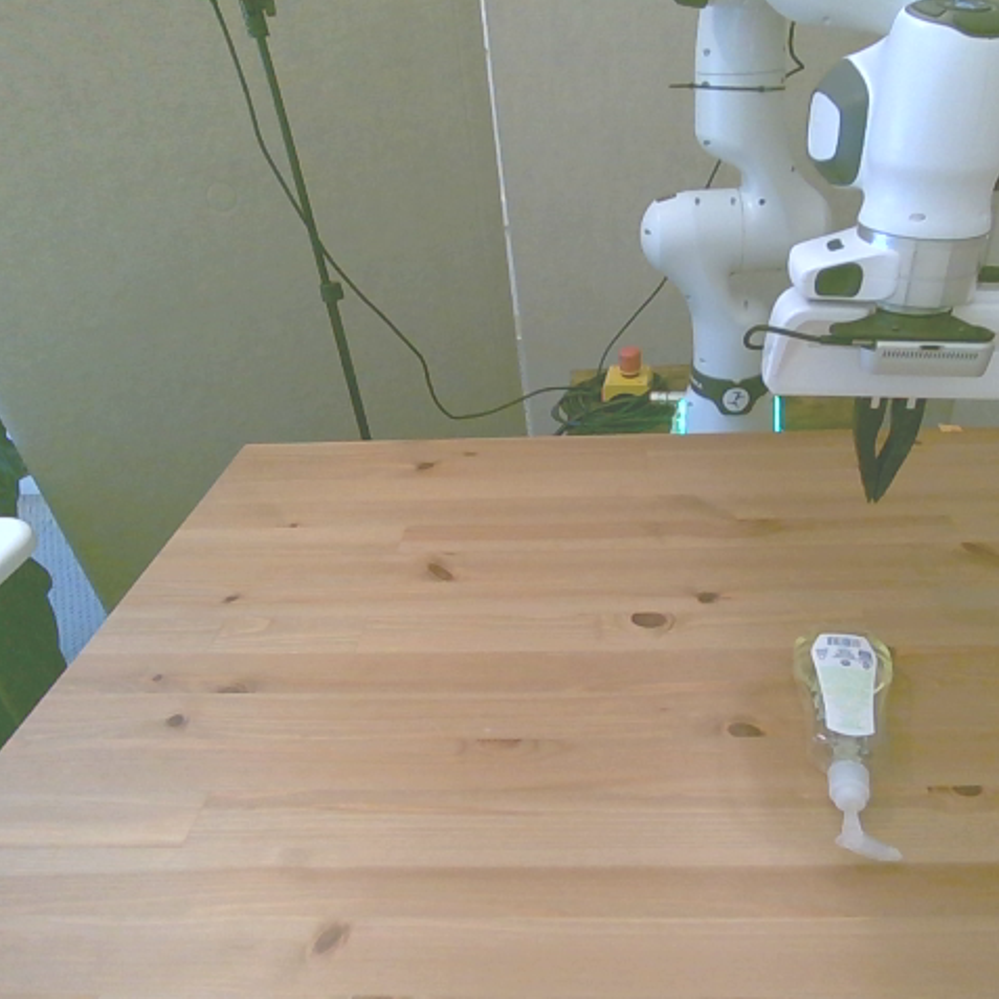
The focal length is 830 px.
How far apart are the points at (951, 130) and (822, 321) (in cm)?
14.3
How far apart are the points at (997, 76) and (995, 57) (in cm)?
1.0
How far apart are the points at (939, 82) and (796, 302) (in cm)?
15.5
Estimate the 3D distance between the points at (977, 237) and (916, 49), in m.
0.122
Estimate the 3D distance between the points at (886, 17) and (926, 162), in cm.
27.5
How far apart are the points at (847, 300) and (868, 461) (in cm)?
14.5
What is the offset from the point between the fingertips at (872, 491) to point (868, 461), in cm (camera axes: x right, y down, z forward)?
-1.2, -2.3, -2.7
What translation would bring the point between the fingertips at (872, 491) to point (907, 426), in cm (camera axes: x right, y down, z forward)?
1.3, -5.0, -4.5
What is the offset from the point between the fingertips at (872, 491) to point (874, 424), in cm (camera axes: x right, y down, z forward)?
-1.2, -5.1, -4.4
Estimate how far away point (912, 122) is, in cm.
50.7
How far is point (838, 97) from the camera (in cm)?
56.3
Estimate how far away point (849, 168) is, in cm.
57.2
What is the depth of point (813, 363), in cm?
60.9
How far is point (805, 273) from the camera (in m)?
0.564
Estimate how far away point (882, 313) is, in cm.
58.3
